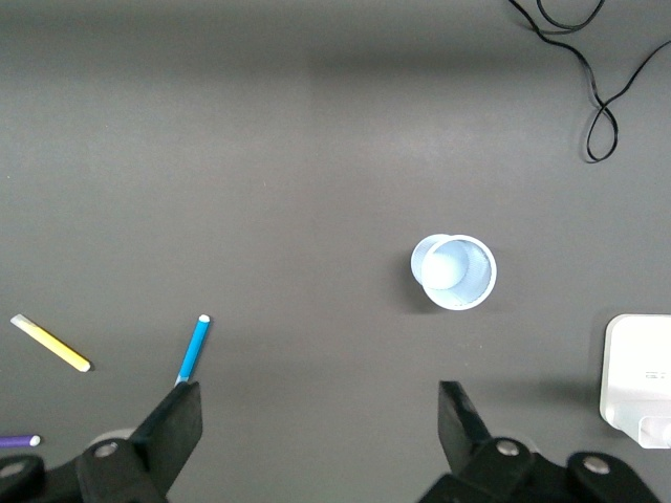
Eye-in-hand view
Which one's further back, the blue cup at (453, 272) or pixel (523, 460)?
The blue cup at (453, 272)
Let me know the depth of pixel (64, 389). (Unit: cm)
61.6 cm
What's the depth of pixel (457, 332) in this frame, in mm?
587 mm
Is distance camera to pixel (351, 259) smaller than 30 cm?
No
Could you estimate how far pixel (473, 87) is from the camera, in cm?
55.1 cm
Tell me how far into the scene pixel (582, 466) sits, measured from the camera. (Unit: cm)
9.5 cm
